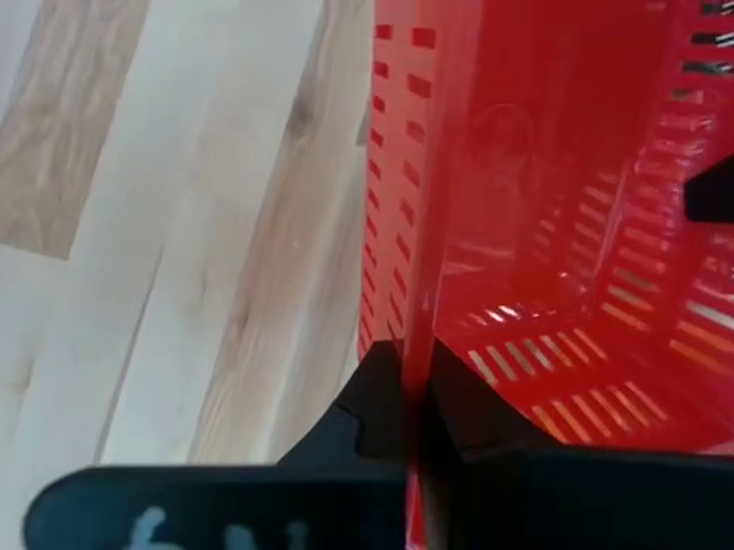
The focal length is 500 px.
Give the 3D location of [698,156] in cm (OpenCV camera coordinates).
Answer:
(10.0, -3.6, 15.3)

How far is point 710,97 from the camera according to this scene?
0.501 feet

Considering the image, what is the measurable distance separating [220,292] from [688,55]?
9.20 inches

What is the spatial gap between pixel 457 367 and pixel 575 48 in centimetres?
12.1

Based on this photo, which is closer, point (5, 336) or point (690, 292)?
point (690, 292)

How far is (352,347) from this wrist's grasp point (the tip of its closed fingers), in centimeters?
20.4

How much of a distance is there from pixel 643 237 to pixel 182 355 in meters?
0.23

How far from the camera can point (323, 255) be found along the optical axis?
0.30 meters

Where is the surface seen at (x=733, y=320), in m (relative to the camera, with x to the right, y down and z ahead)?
(0.100, 0.012, 0.138)

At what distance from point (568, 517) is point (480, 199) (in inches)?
5.37

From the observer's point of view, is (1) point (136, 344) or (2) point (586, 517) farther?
(1) point (136, 344)

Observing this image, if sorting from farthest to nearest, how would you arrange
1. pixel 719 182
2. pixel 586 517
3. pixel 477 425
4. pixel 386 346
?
pixel 719 182
pixel 386 346
pixel 477 425
pixel 586 517

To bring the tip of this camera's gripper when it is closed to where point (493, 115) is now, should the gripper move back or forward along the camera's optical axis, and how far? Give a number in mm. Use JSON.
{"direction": "forward", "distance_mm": 49}

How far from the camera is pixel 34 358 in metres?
0.24

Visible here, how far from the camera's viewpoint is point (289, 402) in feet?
0.97

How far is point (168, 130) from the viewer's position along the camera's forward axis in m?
0.26

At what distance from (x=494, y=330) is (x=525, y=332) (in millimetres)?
10

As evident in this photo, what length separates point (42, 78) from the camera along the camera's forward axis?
240 millimetres

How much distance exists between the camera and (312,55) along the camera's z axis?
29.4 cm

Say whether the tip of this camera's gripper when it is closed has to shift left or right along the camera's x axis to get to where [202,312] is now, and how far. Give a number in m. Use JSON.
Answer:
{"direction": "left", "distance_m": 0.099}

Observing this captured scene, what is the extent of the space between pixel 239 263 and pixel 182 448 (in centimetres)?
11.0

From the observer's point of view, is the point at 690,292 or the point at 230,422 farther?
the point at 230,422

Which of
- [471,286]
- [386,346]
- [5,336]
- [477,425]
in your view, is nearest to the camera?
[477,425]

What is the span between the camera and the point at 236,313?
282mm

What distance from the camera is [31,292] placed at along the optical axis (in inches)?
9.52

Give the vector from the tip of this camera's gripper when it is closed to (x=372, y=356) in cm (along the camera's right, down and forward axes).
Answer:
(-0.5, -0.4, -1.6)

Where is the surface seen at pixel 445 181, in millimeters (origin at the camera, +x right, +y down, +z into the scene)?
(11, -14, 73)
